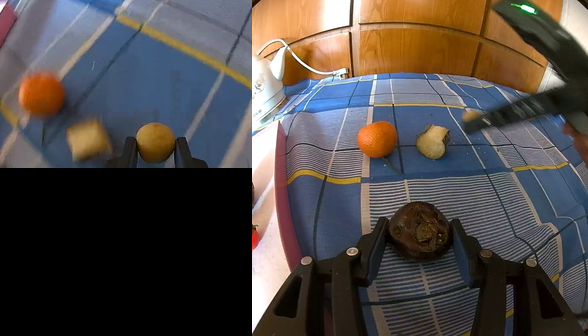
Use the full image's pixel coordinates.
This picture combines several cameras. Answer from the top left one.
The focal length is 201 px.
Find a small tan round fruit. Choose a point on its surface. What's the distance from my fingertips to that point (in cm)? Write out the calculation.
Where the fingertips would meet: at (156, 144), depth ≈ 12.9 cm
Small tan round fruit: at (155, 143), depth ≈ 10.9 cm
Ahead = object depth − fingertip depth = 10.9 − 12.9 = -2.0 cm
Right of the fingertips ≈ -0.1 cm
Down from the fingertips ≈ -0.6 cm
Total distance = √(ahead² + right² + down²) = √((-2.0)² + (-0.1)² + (-0.6)²) = 2.1 cm
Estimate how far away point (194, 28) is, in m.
0.200
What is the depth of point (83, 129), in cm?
13.1
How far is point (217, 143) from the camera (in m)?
0.152
